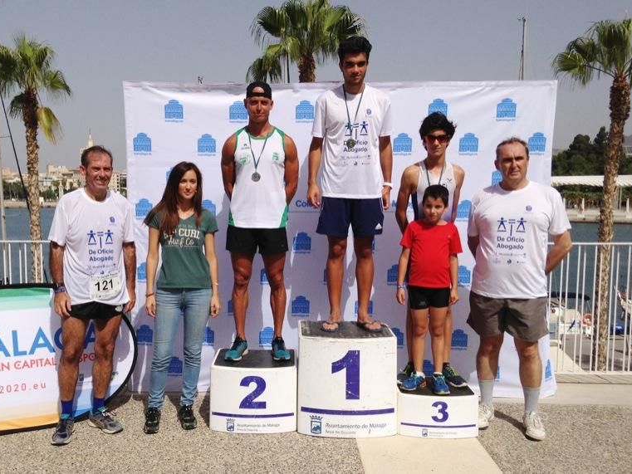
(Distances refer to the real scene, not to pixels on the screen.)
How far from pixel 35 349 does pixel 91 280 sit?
817 millimetres

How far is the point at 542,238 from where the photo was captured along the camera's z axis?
311 centimetres

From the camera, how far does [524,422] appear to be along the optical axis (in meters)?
3.25

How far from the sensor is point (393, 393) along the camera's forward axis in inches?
123

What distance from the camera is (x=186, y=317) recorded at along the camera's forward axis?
3.20 m

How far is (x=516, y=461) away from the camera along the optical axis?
2.85 meters

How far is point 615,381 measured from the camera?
14.2ft

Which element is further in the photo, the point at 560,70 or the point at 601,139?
the point at 601,139

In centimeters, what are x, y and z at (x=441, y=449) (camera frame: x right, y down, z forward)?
(75, 127, 297)

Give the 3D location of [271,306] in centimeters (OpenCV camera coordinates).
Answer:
(-34, 53, 378)

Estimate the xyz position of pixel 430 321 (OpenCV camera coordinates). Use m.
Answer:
(0.77, 0.57, 3.35)

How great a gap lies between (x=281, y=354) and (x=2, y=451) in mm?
1752

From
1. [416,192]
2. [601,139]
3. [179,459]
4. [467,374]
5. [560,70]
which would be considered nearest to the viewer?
[179,459]

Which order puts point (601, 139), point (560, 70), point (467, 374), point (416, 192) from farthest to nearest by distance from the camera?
point (601, 139)
point (560, 70)
point (467, 374)
point (416, 192)

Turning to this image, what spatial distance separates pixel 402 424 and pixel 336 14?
38.5ft

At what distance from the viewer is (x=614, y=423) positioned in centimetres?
340

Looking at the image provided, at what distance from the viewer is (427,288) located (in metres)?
3.26

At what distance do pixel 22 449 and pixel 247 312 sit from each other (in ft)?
5.79

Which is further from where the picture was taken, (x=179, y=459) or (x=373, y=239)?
(x=373, y=239)

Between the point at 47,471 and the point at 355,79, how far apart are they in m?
2.98

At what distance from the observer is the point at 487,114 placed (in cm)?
394

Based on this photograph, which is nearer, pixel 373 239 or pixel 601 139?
pixel 373 239

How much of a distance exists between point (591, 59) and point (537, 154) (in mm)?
8570
